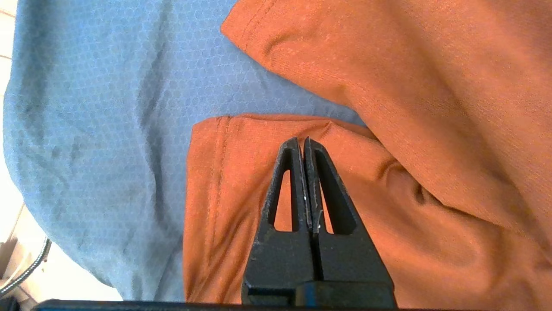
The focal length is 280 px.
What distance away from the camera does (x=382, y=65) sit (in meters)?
0.15

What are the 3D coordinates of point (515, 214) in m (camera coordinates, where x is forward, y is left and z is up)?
(0.125, -0.108, -0.026)

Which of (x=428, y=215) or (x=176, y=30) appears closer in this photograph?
(x=428, y=215)

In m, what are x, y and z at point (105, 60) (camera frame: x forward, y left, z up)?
(0.240, 0.150, 0.084)

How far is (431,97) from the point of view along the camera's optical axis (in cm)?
14.0

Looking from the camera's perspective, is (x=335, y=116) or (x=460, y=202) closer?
(x=460, y=202)

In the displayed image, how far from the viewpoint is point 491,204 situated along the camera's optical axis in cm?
12.7

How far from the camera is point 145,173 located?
0.767ft

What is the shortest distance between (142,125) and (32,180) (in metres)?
0.15

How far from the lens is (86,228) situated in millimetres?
262

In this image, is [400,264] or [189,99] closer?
[400,264]

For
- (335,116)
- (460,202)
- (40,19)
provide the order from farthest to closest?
(40,19) > (335,116) > (460,202)

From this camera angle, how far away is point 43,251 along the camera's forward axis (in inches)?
44.81

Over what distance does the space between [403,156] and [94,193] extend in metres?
0.27

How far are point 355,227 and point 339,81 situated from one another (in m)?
0.09

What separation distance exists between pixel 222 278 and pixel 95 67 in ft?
0.70

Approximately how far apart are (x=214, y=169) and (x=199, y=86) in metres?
0.07

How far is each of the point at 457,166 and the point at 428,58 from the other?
5.3cm

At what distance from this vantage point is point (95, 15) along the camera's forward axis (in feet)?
0.79

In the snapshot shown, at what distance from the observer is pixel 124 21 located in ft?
0.75

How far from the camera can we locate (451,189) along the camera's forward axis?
13.2 centimetres

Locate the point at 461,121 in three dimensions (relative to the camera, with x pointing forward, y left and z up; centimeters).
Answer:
(13.5, -9.0, 1.7)

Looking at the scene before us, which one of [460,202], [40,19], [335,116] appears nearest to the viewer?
[460,202]
